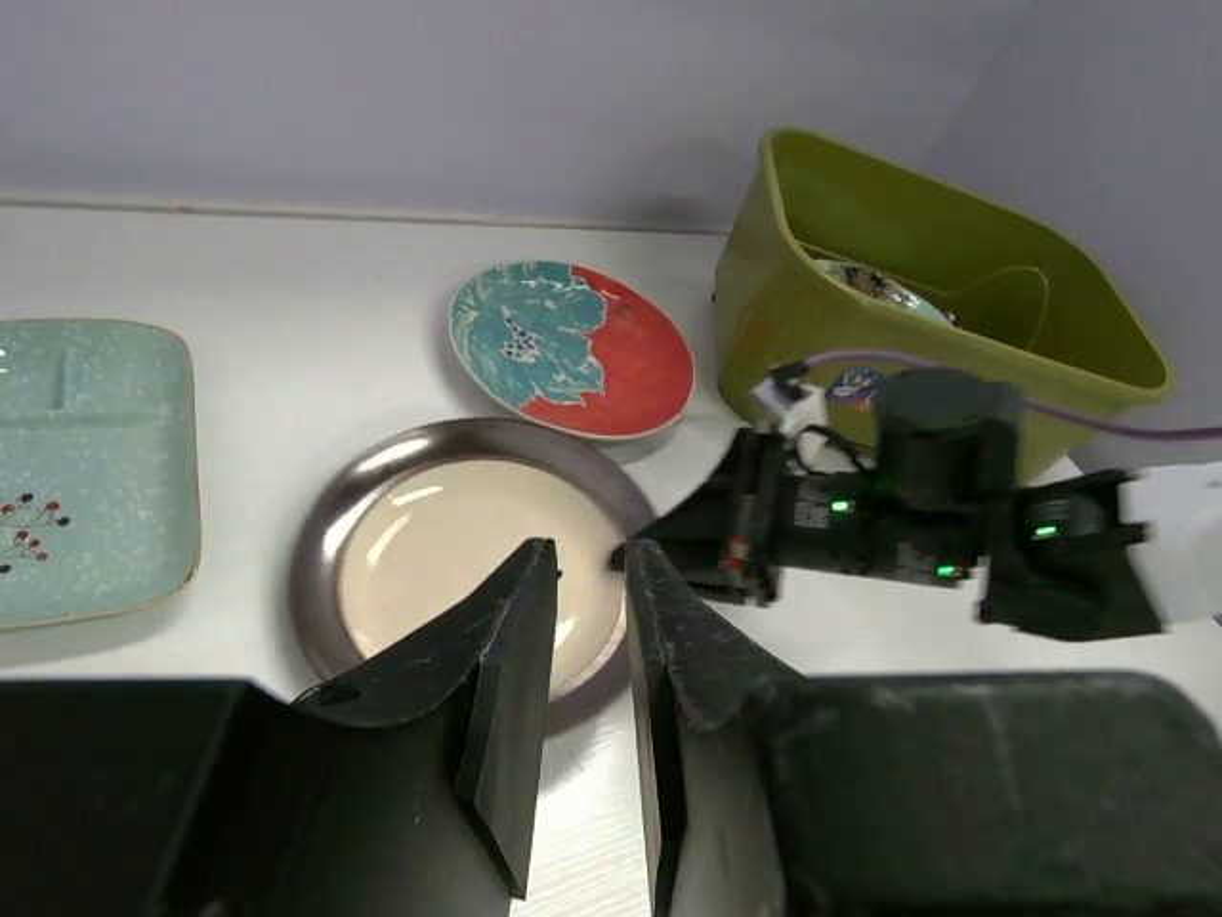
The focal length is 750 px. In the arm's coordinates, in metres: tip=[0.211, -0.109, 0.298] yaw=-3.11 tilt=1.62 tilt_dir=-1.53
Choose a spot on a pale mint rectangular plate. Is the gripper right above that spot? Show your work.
Pale mint rectangular plate: pixel (100, 478)
Going straight down, the gripper lands at: (413, 890)
Offset right in the picture ≈ -0.214 m
Offset up in the picture ≈ 0.194 m
Picture right, in the arm's axes = (cos(yaw), sin(yaw)) = (cos(-3.11), sin(-3.11)) = (-1.000, -0.032)
Picture up, in the arm's axes = (-sin(yaw), cos(yaw)) = (0.032, -1.000)
Move = offset right × picture right + offset up × picture up = -0.214 × (-1.000, -0.032) + 0.194 × (0.032, -1.000) = (0.220, -0.187) m
New position = tip + move = (0.211, -0.109) + (0.220, -0.187) = (0.431, -0.296) m
Distance to move = √(0.220² + (-0.187)²) = 0.289 m
Lined up (within 0.02 m)? 0.289 ≥ 0.02, so no
